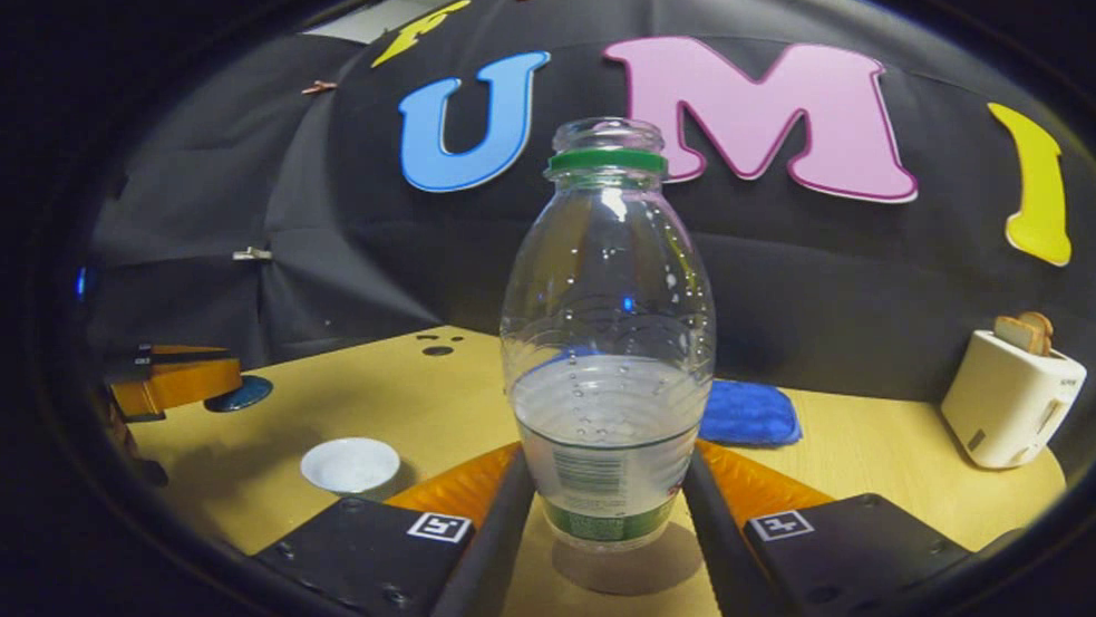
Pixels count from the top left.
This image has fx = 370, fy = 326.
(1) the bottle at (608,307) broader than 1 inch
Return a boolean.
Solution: true
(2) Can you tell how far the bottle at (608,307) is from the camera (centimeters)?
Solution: Looks like 8.9 centimeters.
